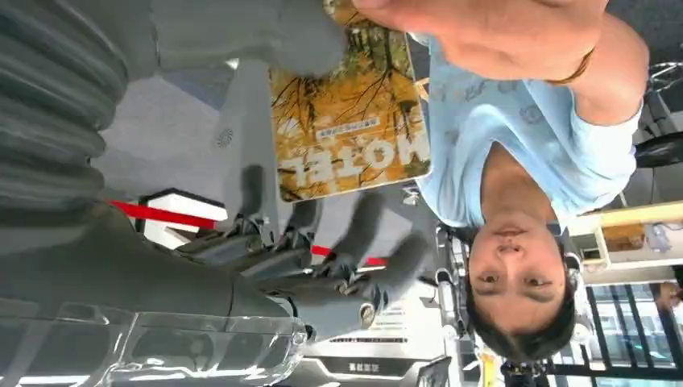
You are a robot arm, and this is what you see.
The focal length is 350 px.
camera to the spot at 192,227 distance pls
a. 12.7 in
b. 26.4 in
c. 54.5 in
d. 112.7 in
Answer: c. 54.5 in
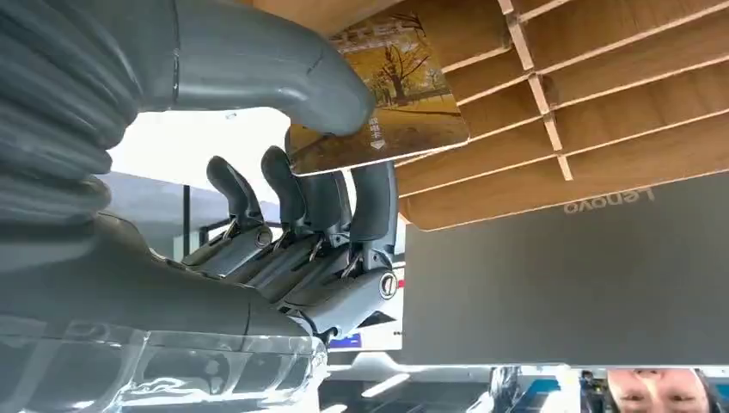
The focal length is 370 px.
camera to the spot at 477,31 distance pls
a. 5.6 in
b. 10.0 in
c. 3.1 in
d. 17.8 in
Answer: a. 5.6 in
